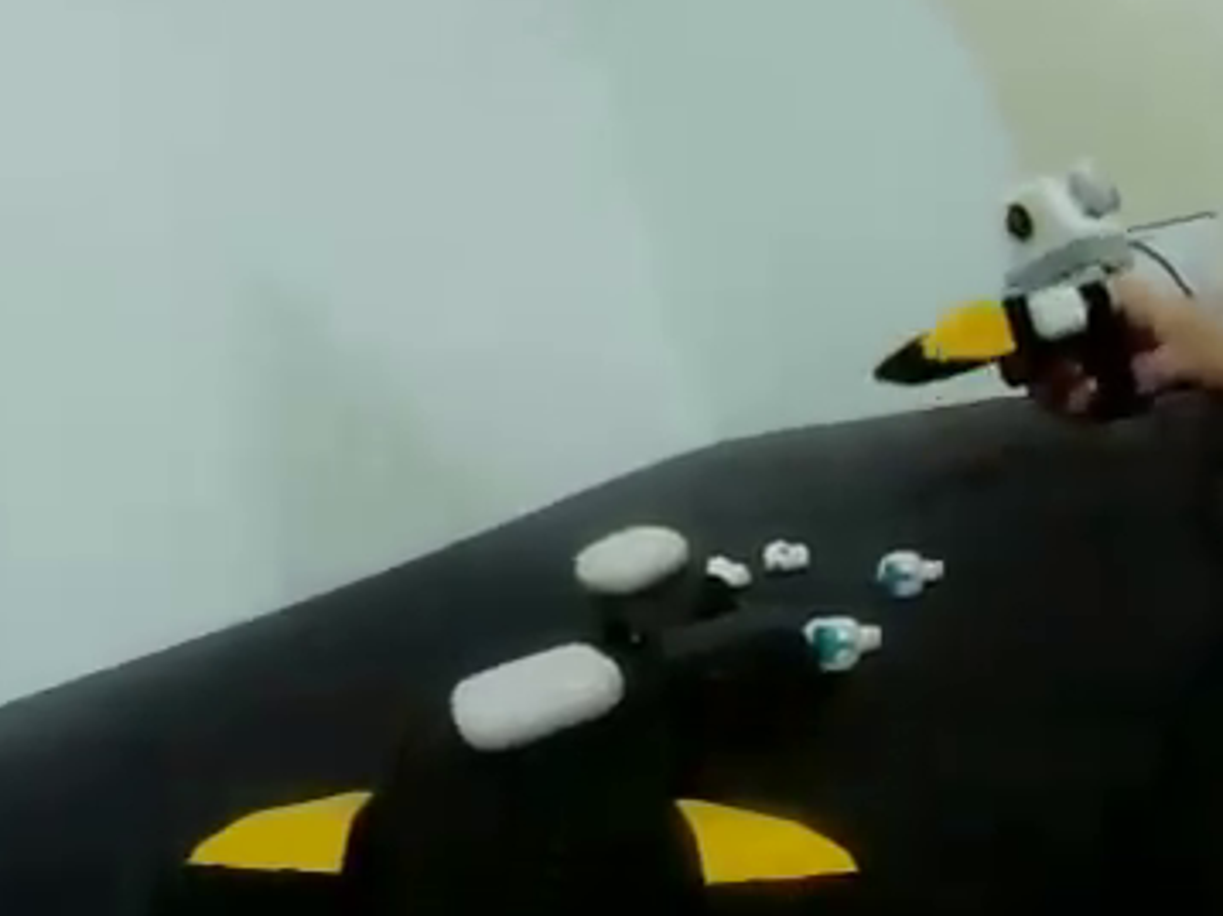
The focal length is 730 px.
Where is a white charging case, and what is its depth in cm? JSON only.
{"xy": [538, 698], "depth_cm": 23.0}
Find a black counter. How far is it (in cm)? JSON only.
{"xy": [22, 811], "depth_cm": 23.8}
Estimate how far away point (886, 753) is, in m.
0.16
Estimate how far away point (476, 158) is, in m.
0.79
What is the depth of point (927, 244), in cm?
70.0
